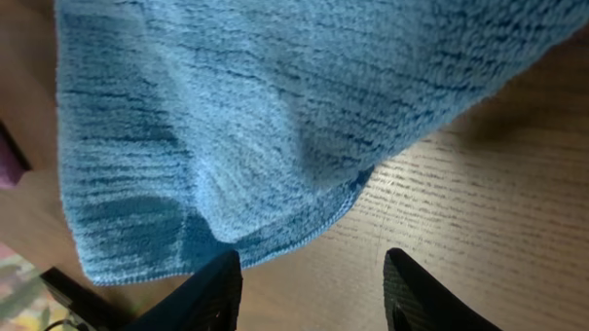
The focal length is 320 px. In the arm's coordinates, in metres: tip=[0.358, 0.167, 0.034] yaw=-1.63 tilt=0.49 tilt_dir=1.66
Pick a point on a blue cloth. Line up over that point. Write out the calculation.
Blue cloth: pixel (247, 89)
Going straight down, the gripper lands at: (343, 219)
Error right in the image ≈ -0.041 m
Error up in the image ≈ 0.043 m
Image right, in the arm's axes = (cos(yaw), sin(yaw)) = (cos(-1.63), sin(-1.63)) = (-0.059, -0.998)
Image up, in the arm's axes = (-sin(yaw), cos(yaw)) = (0.998, -0.059)
Move = error right × image right + error up × image up = -0.041 × (-0.059, -0.998) + 0.043 × (0.998, -0.059) = (0.045, 0.038) m
New position = tip + move = (0.358, 0.167) + (0.045, 0.038) = (0.403, 0.205) m
Distance to move = √(0.045² + 0.038²) = 0.059 m
Already lined up (within 0.02 m)? 0.059 ≥ 0.02, so no
